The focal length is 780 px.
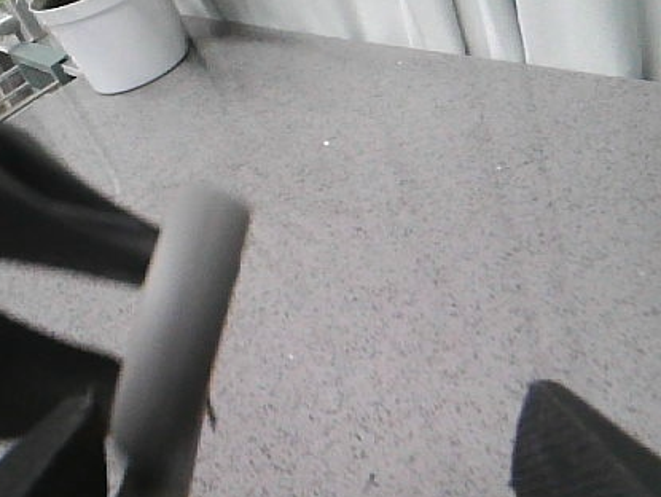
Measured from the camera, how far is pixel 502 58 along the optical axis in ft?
2.446

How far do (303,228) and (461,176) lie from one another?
137mm

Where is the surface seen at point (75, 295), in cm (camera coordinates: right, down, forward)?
(-22.6, 4.2, 68.8)

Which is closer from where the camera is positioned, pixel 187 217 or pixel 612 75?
pixel 187 217

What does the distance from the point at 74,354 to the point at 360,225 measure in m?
0.457

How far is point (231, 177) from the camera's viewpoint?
765 millimetres

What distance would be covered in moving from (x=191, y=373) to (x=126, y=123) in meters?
0.915

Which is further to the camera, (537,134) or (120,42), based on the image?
(120,42)

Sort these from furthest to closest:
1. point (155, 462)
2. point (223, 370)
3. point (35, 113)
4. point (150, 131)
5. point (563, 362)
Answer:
point (35, 113)
point (150, 131)
point (223, 370)
point (563, 362)
point (155, 462)

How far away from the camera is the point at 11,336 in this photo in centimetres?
17.7

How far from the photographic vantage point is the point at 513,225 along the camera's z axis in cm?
56.5

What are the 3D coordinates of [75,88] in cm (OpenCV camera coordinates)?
(-37.8, -23.7, 114.8)

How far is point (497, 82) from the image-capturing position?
737 millimetres

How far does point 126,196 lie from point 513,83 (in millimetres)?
402

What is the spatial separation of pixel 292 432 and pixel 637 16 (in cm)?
43.9

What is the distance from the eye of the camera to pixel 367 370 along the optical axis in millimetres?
498

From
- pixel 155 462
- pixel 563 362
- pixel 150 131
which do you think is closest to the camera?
pixel 155 462

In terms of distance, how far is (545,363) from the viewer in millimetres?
457

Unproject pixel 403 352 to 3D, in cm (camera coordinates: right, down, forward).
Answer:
(4.7, 6.7, 50.1)

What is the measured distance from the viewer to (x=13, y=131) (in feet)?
0.574

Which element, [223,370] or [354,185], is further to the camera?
[354,185]

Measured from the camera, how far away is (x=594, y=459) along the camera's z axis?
90mm

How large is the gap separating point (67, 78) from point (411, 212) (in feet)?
2.502
